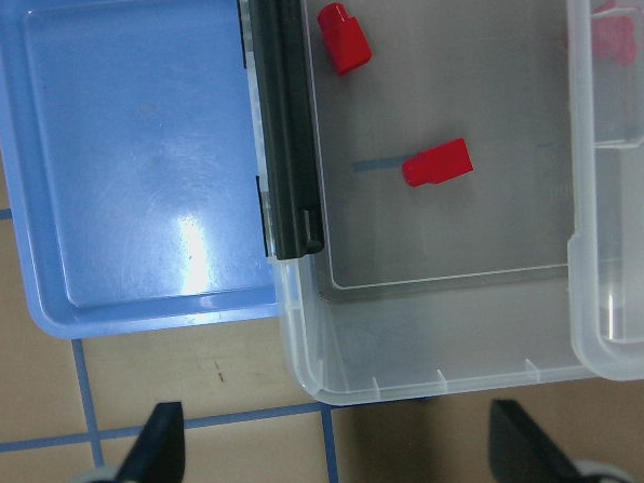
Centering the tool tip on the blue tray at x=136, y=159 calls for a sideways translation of 17 cm left.
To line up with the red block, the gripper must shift right.
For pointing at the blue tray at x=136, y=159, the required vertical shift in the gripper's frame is up.
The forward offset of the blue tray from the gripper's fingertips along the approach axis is 33 cm.
